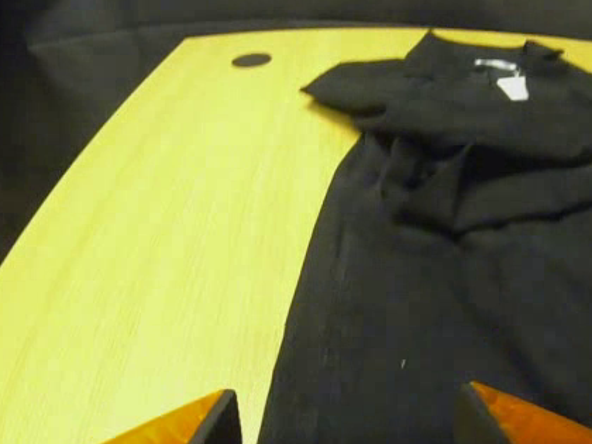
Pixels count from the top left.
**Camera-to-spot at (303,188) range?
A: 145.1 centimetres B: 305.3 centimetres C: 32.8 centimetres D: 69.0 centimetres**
C

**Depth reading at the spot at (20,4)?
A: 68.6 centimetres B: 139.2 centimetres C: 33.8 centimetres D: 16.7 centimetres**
A

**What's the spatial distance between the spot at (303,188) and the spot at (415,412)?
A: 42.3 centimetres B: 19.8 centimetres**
B

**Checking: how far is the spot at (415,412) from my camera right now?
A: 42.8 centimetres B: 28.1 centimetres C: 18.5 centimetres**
C

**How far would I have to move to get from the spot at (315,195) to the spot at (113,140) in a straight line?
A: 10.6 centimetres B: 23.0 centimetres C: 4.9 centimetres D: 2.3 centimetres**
B

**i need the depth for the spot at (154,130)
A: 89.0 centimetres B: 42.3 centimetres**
B

